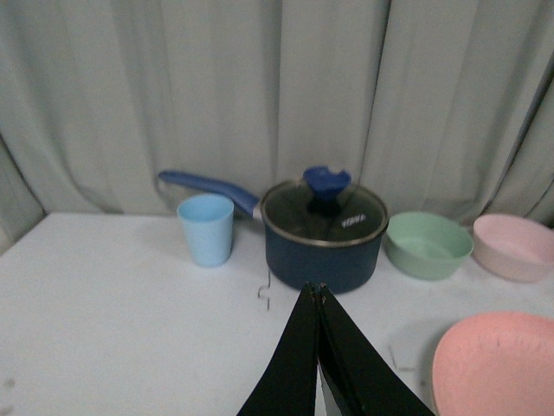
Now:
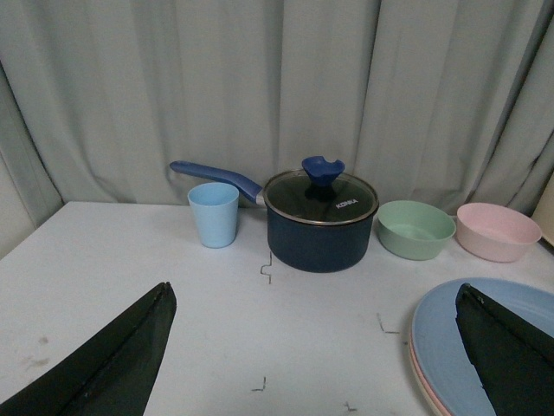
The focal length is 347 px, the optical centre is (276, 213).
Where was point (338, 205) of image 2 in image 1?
[343, 222]
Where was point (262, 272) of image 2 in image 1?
[260, 296]
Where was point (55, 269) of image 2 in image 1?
[31, 293]
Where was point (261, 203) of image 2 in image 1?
[259, 218]
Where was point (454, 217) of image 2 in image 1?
[469, 229]
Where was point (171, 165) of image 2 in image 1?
[160, 175]
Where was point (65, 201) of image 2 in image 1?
[46, 211]
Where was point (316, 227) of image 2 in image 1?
[319, 248]
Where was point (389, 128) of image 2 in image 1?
[400, 134]
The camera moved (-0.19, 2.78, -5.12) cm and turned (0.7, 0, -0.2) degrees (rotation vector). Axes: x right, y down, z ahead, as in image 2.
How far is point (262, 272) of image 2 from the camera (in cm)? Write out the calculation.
Match in image 1: (260, 296)
Lens distortion: small
With the camera's turn undone = (260, 296) rotated by (-0.7, 0, 0.2) degrees = (260, 300)
Shift in y = 300 - 272 = 28 px
Pixels from centre = 300 - 213 = 87 px
Depth = (focal length * move down - pixels from centre * move ahead) / shift = (347 * 2.78 - 87 * (-5.12)) / 28 = (964.66 - (-445.44)) / 28 = 1410.1 / 28 = 50.4 cm
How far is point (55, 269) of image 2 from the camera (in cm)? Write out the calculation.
Match in image 1: (31, 293)
Lens distortion: small
With the camera's turn undone = (31, 293) rotated by (-0.7, 0, 0.2) degrees = (30, 297)
Shift in y = 297 - 269 = 28 px
Pixels from centre = 297 - 213 = 84 px
Depth = (focal length * move down - pixels from centre * move ahead) / shift = (347 * 2.78 - 84 * (-5.12)) / 28 = (964.66 - (-430.08)) / 28 = 1394.74 / 28 = 49.8 cm
